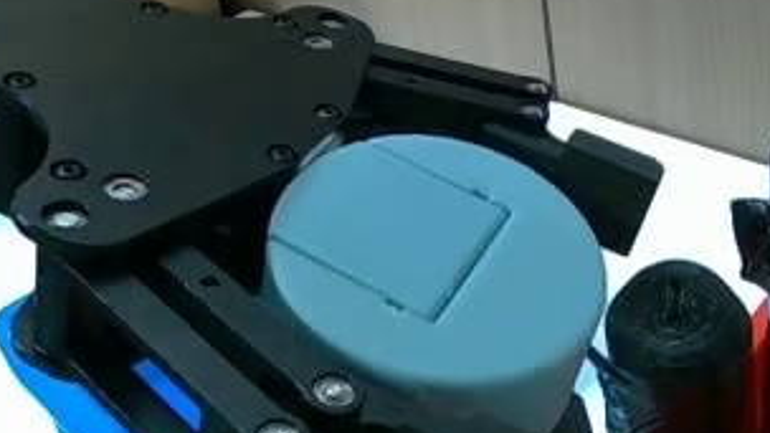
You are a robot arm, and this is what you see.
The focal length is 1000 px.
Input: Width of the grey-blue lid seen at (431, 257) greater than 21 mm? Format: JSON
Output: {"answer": true}
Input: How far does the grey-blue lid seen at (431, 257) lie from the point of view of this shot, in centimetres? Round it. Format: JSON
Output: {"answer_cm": 14}
